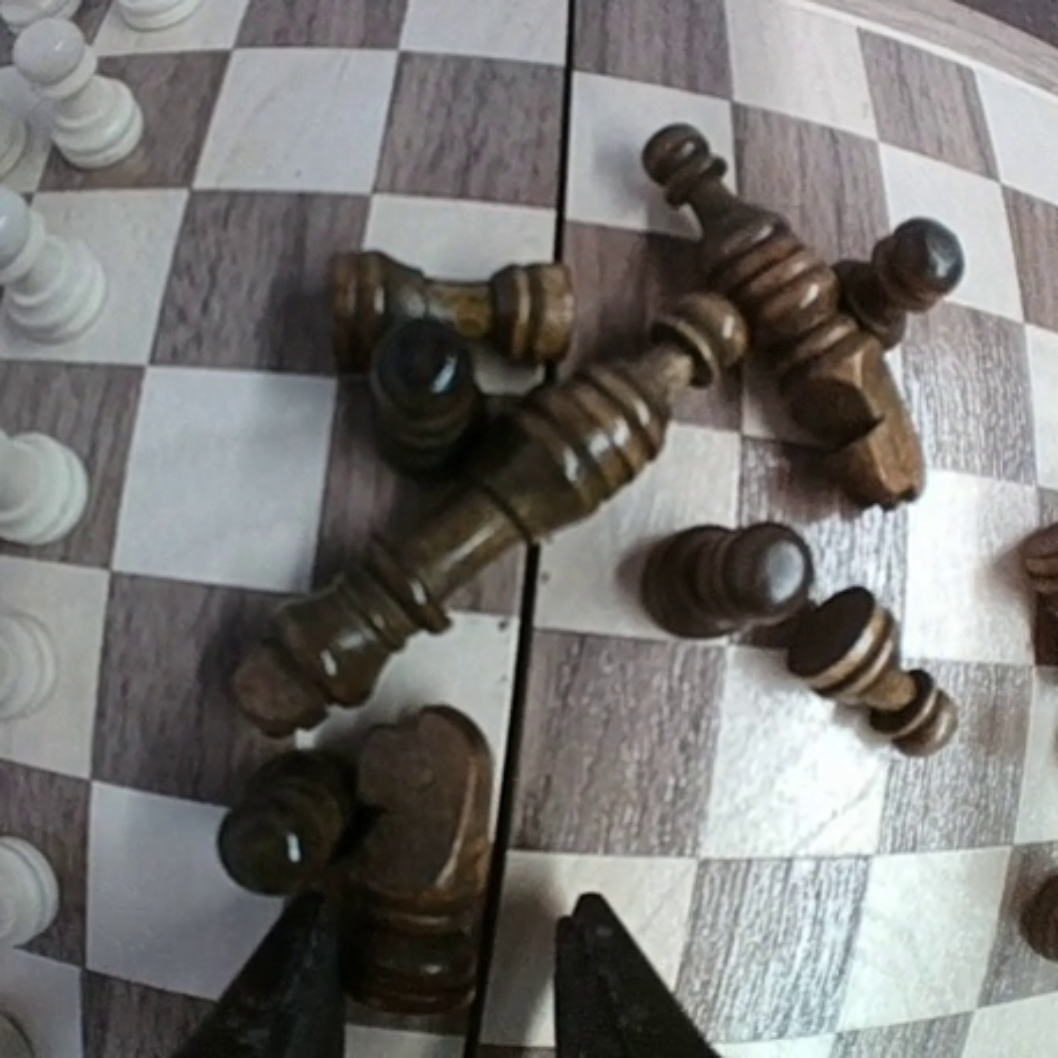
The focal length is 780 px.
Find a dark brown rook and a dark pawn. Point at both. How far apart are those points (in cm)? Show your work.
Dark brown rook: at (520, 313), depth ≈ 9.6 cm
Dark pawn: at (714, 583), depth ≈ 8.5 cm
Difference in the image plane ≈ 4.0 cm
Depth difference = 9.6 - 8.5 = 1.1 cm
Straight-line distance = √(difference in the image plane² + depth difference²) = √(4.0² + 1.1²) = 4.1 cm
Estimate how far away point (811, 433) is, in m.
0.103
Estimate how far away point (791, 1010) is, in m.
0.096
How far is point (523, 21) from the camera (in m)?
0.118
